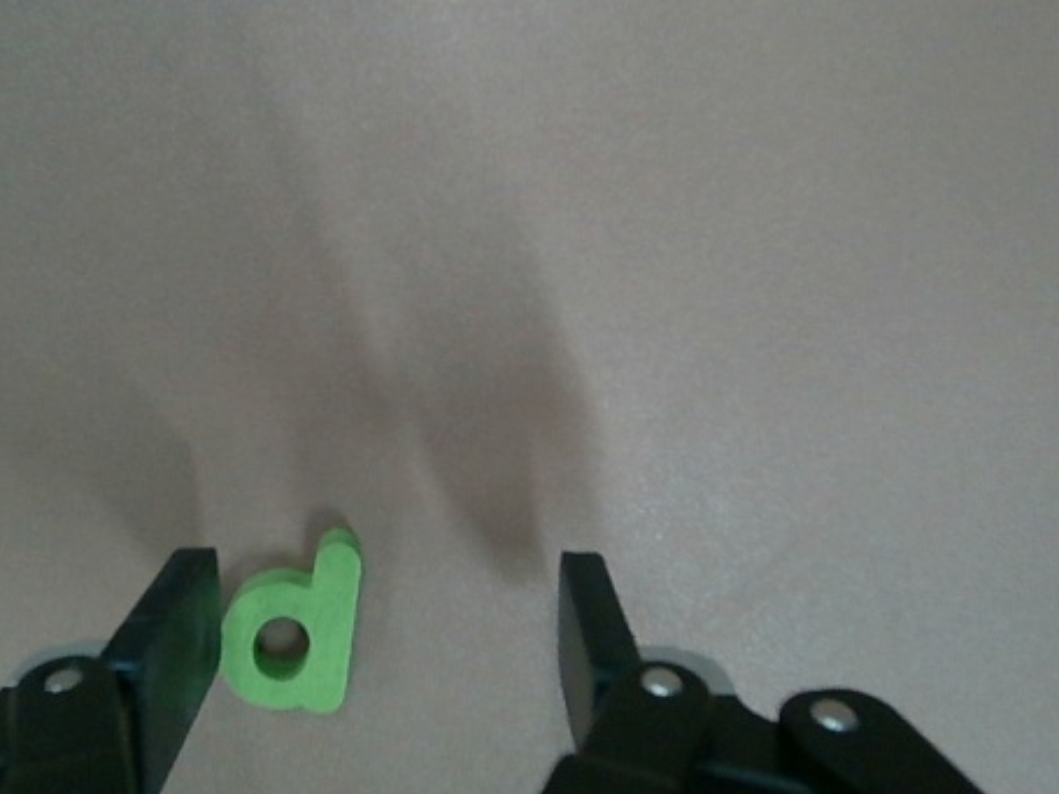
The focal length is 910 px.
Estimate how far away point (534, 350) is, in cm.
16.9
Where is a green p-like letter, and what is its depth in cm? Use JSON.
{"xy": [320, 597], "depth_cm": 16.2}
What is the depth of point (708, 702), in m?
0.111
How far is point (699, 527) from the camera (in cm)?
17.3
